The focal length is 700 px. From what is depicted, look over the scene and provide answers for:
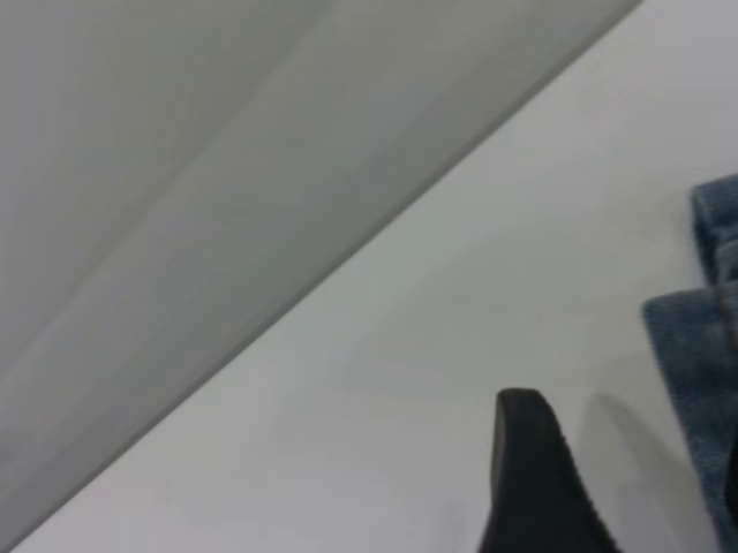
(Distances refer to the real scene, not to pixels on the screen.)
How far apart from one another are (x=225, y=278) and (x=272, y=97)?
72 mm

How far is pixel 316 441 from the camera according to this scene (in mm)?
229

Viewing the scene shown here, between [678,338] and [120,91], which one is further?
[120,91]

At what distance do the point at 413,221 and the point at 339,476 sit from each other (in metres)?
0.084

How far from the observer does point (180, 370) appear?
0.295 meters

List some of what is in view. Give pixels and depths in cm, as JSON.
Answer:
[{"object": "denim", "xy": [702, 346], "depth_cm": 14.4}]

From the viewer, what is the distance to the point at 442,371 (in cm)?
20.8

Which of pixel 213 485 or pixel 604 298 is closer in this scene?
pixel 604 298

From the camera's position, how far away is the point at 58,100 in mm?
234

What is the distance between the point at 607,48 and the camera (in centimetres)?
20.0

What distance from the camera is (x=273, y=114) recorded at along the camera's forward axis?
25.5cm

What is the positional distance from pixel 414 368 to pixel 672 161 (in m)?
0.091

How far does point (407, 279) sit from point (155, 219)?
0.350 feet

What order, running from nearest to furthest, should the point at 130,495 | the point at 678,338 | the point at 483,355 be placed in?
the point at 678,338 → the point at 483,355 → the point at 130,495

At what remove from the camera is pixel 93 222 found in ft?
0.876

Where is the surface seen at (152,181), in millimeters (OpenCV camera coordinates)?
(-83, -38, 263)

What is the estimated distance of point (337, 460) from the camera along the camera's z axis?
223mm

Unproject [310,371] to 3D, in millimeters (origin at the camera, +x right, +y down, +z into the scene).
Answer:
(-22, 29, 236)
